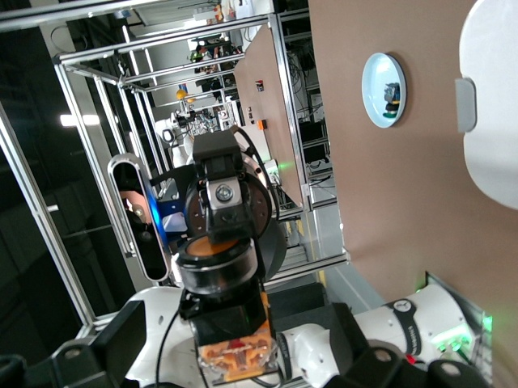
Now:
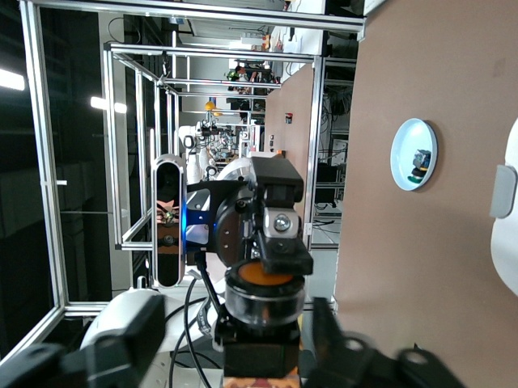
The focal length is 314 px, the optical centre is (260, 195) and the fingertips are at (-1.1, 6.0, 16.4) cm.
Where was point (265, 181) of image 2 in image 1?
[201, 157]
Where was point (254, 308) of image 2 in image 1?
[208, 278]
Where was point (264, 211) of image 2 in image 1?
[206, 186]
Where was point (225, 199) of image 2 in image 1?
[190, 183]
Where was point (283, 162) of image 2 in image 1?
[225, 132]
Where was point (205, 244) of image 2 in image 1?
[185, 231]
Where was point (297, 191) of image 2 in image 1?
[235, 158]
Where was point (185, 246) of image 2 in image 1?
[166, 237]
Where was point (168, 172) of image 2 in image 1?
[126, 172]
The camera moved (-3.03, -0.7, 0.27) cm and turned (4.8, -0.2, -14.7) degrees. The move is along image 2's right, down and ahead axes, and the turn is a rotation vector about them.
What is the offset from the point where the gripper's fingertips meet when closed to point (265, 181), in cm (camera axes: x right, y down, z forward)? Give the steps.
Match in image 1: (201, 157)
Lens distortion: small
With the camera's turn undone = (201, 157) rotated by (-4.8, 0.2, 14.7) degrees = (211, 170)
Parallax in x = 211 − 265 = -54 px
Pixels from centre = 211 − 260 = -49 px
Depth = (focal length × move right − pixels from centre × move ahead) ÷ parallax = (314 × (-3.03) − (-49) × 0.27) ÷ (-54) = (-951.42 − (-13.23)) ÷ (-54) = -938.19 ÷ (-54) = 17.4 cm
Right of the camera = (x − centre x) × depth ÷ focal length = (265 − 260) × 17.4 ÷ 314 = 0.3 cm
Down from the camera = (y − centre y) × depth ÷ focal length = (181 − 195) × 17.4 ÷ 314 = -0.8 cm
From the fingertips = (right, down, depth) − fingertips = (0.3, -0.8, 17.4) − (-1.1, 6.0, 16.4) = (1.4, -6.8, 1.0) cm
Between the fingers? no
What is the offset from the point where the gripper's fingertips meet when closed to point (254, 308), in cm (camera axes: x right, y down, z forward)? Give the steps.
Match in image 1: (208, 278)
Lens distortion: small
With the camera's turn undone = (208, 278) rotated by (-4.8, 0.2, 14.7) degrees = (185, 290)
Parallax in x = 185 − 254 = -69 px
Pixels from centre = 185 − 260 = -75 px
Depth = (focal length × move right − pixels from centre × move ahead) ÷ parallax = (314 × (-3.03) − (-75) × 0.27) ÷ (-69) = (-951.42 − (-20.25)) ÷ (-69) = -931.17 ÷ (-69) = 13.5 cm
Right of the camera = (x − centre x) × depth ÷ focal length = (254 − 260) × 13.5 ÷ 314 = -0.3 cm
Down from the camera = (y − centre y) × depth ÷ focal length = (308 − 195) × 13.5 ÷ 314 = 4.9 cm
From the fingertips = (right, down, depth) − fingertips = (-0.3, 4.9, 13.5) − (-1.1, 6.0, 16.4) = (0.8, -1.1, -2.9) cm
Between the fingers? maybe
